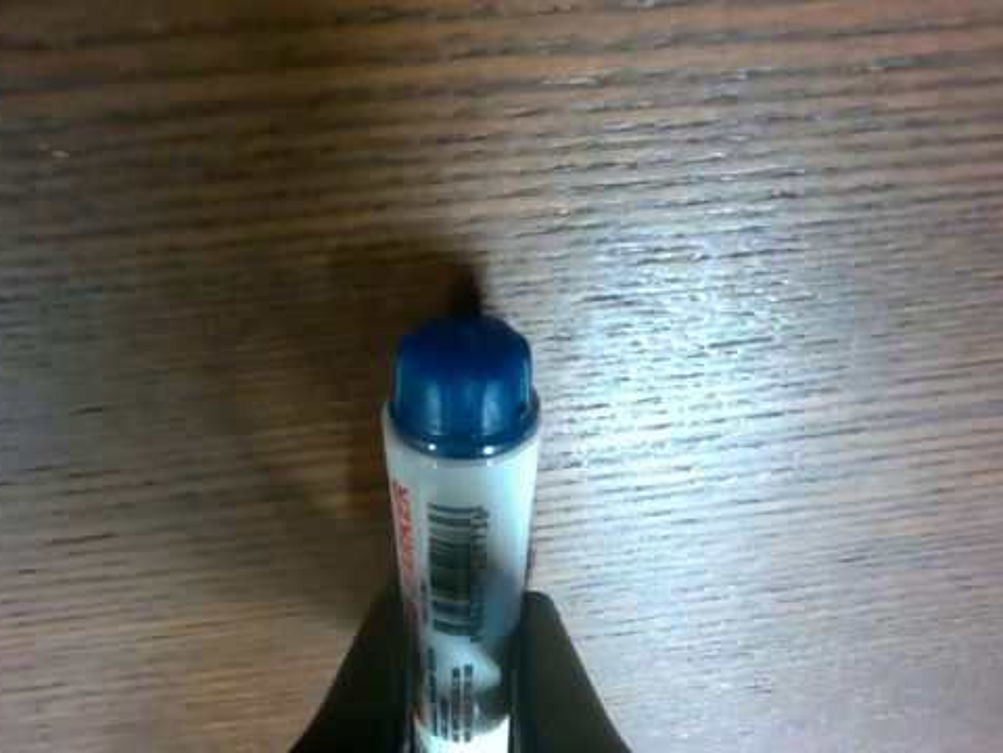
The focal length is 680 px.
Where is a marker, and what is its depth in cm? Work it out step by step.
Location: (460, 513)
Opposite edges: (395, 533), (529, 533)
Apparent size = 529 - 395 = 134 px
Real size ≈ 1.4 cm
Distance = focal length · real size / apparent size = 680 · 1.4 / 134 = 7.1 cm
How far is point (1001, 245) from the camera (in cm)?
7.4
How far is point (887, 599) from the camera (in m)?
0.11
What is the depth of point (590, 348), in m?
0.08
